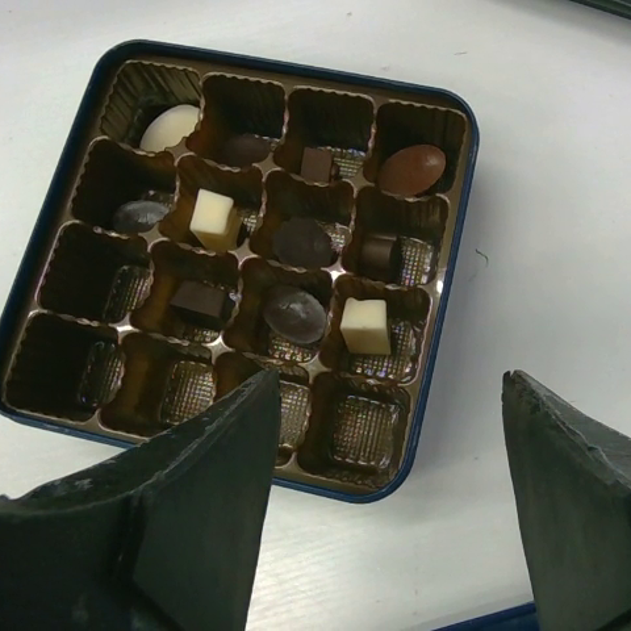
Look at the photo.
Which way does the round brown chocolate at (295, 316) slide in the picture if it's pulled toward the brown gridded liner at (86, 355), right or left?

Left.

Where would you grab the brown gridded liner at (86, 355), its left or right side, to pull it out toward the nearest side edge of the image?

Left.

Which of left or right would make the claim 'the round brown chocolate at (295, 316) isn't on the gripper's ___' the truth, judging by the camera view?

Right.

